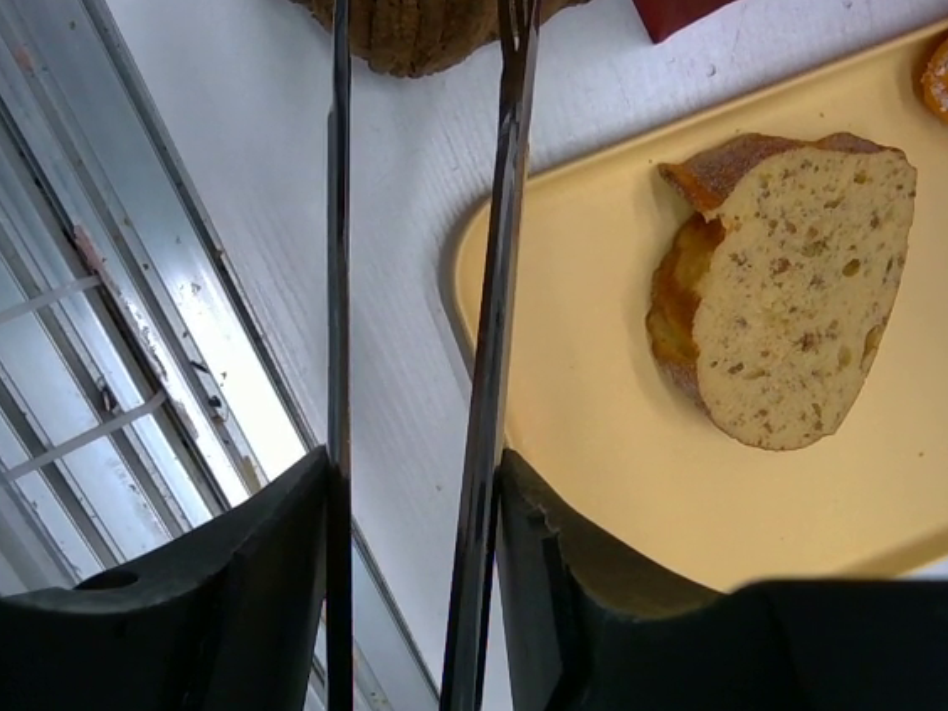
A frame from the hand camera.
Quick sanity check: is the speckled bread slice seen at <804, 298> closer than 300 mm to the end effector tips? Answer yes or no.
yes

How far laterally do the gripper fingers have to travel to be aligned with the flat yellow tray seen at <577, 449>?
61 mm right

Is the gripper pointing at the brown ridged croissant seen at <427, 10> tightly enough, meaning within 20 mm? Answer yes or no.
no

